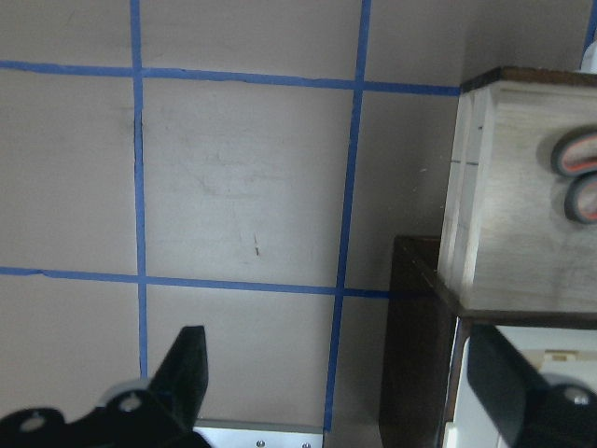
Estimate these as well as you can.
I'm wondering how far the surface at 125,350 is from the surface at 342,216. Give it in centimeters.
~32.1 centimeters
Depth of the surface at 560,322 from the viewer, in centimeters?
The surface at 560,322 sits about 30.7 centimeters away.
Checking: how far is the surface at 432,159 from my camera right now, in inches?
It's roughly 19.3 inches from the lens.
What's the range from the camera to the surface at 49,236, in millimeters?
Roughly 514 millimeters.
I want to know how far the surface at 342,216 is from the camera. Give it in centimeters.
Its depth is about 50.7 centimeters.
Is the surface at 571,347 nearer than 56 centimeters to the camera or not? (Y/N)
Y
